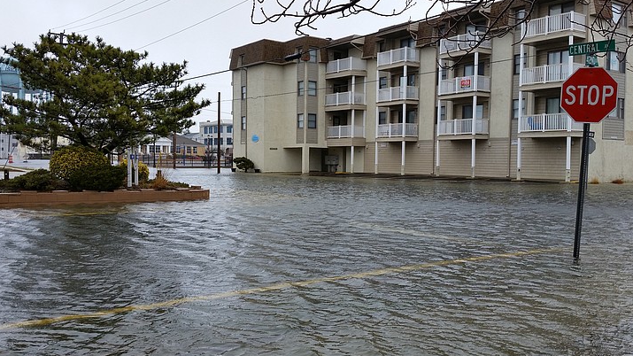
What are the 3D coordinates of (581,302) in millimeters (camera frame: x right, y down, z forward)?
(2794, 1313, 6371)

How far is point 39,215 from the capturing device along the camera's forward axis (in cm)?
1435

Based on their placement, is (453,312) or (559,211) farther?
(559,211)

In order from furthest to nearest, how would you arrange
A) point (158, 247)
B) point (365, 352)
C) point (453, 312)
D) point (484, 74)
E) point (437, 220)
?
point (484, 74), point (437, 220), point (158, 247), point (453, 312), point (365, 352)

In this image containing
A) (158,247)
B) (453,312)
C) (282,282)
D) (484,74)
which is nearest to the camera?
(453,312)

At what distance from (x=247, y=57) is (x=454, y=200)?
36.2 meters

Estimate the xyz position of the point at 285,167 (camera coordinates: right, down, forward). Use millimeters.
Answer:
(-2712, -893, 52988)

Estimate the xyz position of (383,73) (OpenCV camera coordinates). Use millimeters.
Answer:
(5227, -8082, 46918)

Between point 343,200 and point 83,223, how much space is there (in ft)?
31.6

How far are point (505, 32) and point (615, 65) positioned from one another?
34979mm

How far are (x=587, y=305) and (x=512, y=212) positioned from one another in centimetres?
1050

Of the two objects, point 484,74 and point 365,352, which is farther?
point 484,74

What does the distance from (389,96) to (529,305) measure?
1562 inches

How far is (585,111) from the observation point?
8916mm

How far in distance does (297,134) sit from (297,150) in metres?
2.72

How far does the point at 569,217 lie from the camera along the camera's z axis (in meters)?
15.3

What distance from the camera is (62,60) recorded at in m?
19.6

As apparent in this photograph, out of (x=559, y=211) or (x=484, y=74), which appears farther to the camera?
(x=484, y=74)

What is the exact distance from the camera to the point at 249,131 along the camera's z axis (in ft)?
176

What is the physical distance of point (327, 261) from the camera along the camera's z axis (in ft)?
28.5

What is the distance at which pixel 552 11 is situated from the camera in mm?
35619

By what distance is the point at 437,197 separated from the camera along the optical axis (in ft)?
74.2

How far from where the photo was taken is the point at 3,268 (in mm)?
7938
